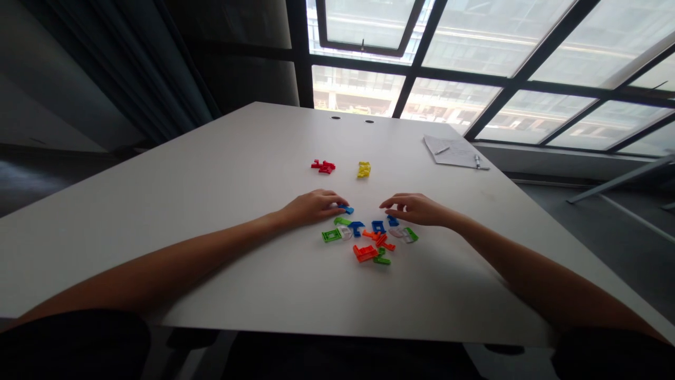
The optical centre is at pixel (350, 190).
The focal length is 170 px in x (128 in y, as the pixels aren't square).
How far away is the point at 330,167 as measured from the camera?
52.1cm

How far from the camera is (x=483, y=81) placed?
1.259 m

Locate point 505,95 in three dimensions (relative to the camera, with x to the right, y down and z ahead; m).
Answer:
(1.265, -1.029, 1.347)

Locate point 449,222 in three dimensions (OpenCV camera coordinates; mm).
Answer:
(179, 78, 300)

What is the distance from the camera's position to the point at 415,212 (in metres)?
0.328

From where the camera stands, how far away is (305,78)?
4.295 ft

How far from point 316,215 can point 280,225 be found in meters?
0.071

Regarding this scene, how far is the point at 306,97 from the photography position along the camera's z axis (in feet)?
4.585

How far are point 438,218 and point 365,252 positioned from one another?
161 millimetres

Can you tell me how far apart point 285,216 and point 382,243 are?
0.208 meters

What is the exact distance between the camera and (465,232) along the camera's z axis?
0.291m

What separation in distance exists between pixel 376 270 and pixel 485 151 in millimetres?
1931

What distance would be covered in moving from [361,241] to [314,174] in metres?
0.304

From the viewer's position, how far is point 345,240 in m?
0.339

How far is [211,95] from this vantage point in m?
1.370

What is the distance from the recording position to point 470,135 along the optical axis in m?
1.680

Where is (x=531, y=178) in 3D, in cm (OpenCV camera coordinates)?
(208.5, -17.4, 189.5)
